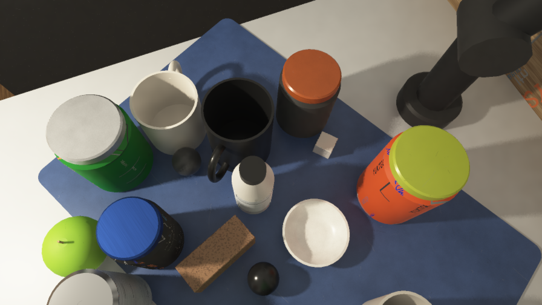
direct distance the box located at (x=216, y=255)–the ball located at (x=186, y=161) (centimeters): 13
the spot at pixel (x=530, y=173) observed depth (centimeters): 52
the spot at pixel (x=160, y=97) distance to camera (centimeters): 51
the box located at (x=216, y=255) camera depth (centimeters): 41
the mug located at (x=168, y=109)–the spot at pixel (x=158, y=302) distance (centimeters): 27
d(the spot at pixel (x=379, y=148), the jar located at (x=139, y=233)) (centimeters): 35
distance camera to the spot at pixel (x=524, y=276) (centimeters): 47
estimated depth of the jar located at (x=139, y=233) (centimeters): 35
